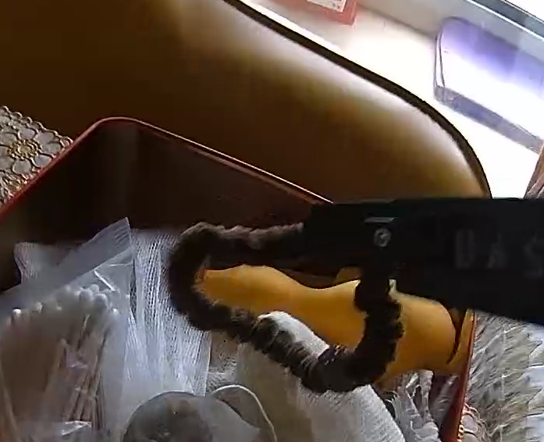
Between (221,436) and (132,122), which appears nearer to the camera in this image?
(221,436)

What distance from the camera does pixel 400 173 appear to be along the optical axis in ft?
1.751

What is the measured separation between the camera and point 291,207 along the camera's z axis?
242 mm

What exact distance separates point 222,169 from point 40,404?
0.125 m

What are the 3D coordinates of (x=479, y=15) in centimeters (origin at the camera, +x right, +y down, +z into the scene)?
(78.3, -77.7, 198.1)

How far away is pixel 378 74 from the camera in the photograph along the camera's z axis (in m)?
0.563

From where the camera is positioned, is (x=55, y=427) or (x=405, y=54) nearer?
(x=55, y=427)

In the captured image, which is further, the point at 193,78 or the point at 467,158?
the point at 467,158

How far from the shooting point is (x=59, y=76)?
1.834ft

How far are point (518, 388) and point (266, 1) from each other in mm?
1738

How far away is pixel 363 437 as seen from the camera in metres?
0.147

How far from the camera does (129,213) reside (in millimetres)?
264

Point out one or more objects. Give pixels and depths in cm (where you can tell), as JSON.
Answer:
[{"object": "brownish pouch", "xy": [170, 430], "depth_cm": 12.5}, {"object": "brown hair tie", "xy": [283, 305]}]

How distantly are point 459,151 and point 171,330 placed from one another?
45.9cm

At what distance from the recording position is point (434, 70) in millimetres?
1838

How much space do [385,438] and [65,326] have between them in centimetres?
10.0

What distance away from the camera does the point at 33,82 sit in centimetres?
57.1

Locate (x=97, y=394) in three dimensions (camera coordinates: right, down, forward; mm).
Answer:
(-48, 48, 151)
